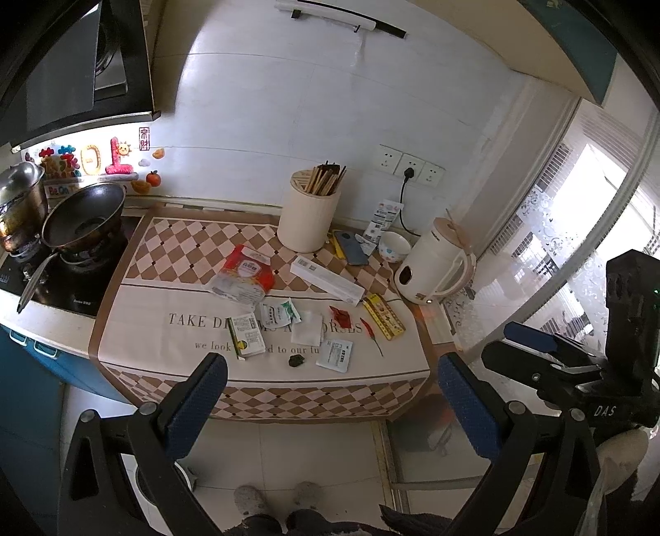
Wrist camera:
Which has more distance from the camera: the tabletop at pixel (136, 326) or the surface at (533, 330)? The tabletop at pixel (136, 326), by depth.
What is the distance between the camera and the surface at (321, 62)? Depth: 47.0 centimeters.
Estimate depth: the kettle. Looks like 66.6 centimeters.
I'm checking: the surface at (154, 145) further than 20 centimeters from the camera? Yes
